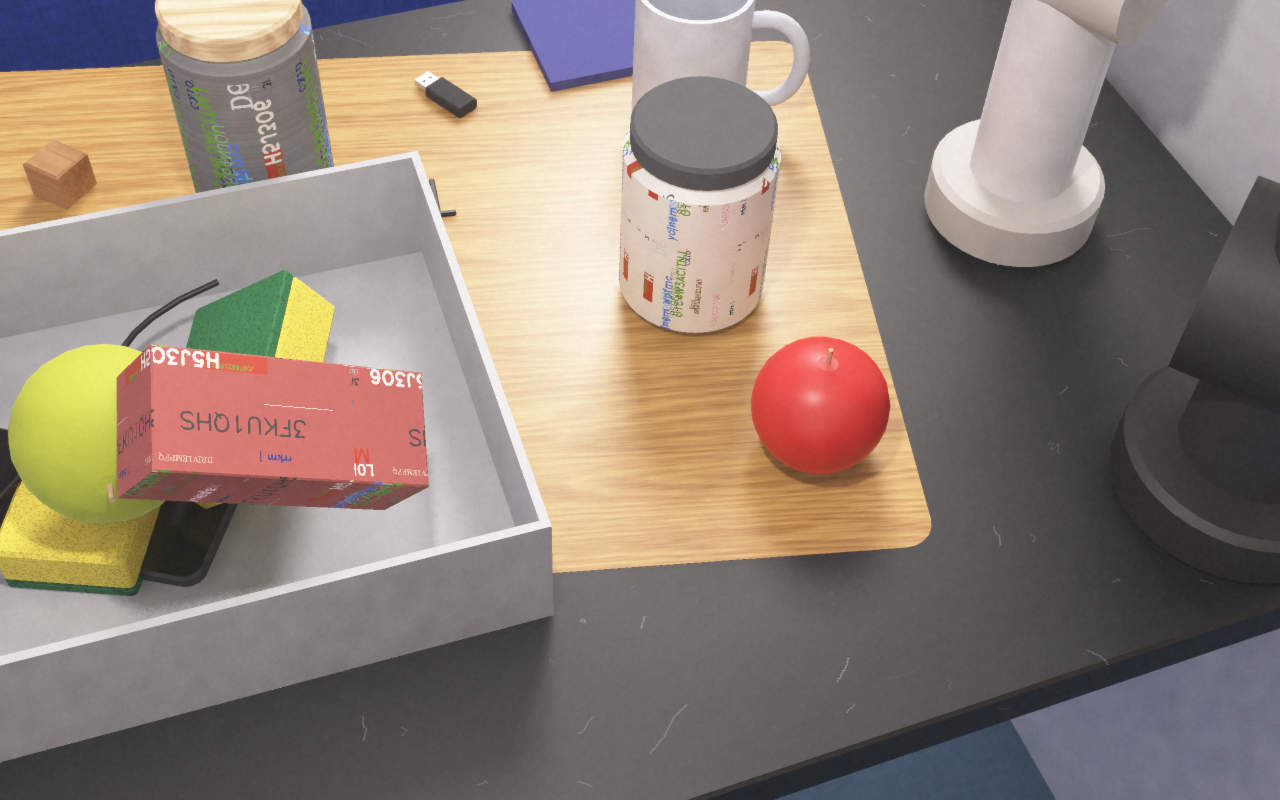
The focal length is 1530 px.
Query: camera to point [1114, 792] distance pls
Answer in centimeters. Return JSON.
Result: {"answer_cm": 126.9}
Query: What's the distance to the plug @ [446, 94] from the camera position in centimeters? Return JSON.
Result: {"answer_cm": 96.9}
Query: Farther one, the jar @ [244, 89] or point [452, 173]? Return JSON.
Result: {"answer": "point [452, 173]"}
